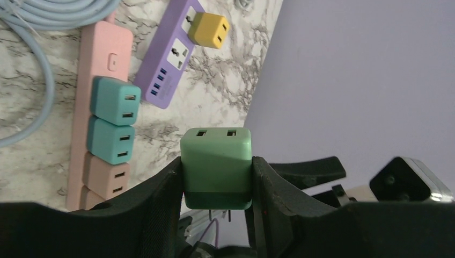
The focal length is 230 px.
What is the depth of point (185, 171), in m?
0.130
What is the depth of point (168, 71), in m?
0.319
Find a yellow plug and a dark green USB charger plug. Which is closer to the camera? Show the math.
Yellow plug: at (207, 33), depth ≈ 31.3 cm
Dark green USB charger plug: at (217, 156), depth ≈ 12.7 cm
Comparison: 12.7 < 31.3
Closer: dark green USB charger plug
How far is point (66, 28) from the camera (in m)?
0.204
